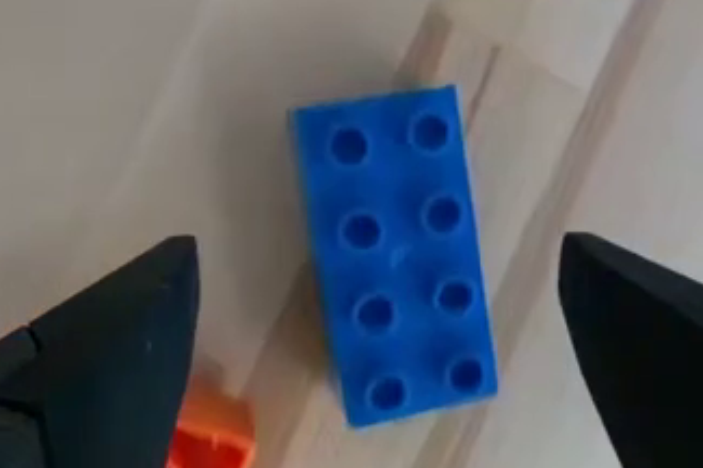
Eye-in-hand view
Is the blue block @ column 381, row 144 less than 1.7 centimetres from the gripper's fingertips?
Nope.
